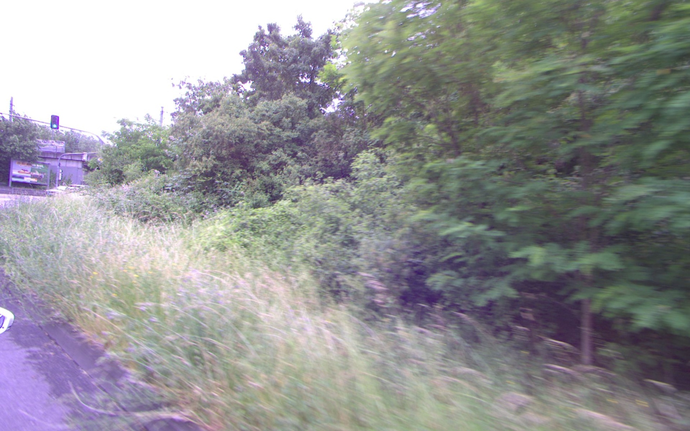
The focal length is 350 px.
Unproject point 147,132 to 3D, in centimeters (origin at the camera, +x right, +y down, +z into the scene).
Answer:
(-1480, -665, 2643)

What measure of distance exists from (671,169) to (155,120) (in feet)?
99.9

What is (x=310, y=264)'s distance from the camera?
14.8ft

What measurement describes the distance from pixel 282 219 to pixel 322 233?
7.14 feet

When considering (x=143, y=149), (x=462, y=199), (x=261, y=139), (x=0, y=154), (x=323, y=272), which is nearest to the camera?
(x=462, y=199)

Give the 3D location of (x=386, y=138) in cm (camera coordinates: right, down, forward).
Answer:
(55, -117, 496)

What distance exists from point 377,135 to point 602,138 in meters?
2.83

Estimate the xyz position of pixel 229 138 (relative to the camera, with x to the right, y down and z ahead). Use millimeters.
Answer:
(-3941, -2833, 11971)

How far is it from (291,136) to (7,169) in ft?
171

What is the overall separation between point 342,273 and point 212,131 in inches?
400

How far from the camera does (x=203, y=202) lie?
1118 cm

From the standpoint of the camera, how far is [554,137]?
2.71 m

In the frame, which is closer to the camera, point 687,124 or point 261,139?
point 687,124

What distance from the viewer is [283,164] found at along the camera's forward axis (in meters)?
12.7

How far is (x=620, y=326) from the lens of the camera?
121 inches

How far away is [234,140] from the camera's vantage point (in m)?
11.6

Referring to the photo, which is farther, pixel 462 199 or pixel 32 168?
pixel 32 168

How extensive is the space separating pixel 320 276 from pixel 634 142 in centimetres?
374

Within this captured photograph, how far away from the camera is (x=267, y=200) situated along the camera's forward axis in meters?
11.0

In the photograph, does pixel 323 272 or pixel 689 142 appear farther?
pixel 323 272

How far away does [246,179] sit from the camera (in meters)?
12.5

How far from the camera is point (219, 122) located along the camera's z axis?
12.1 metres

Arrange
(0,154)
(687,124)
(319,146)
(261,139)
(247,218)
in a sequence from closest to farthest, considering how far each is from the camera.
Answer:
(687,124) < (247,218) < (319,146) < (261,139) < (0,154)
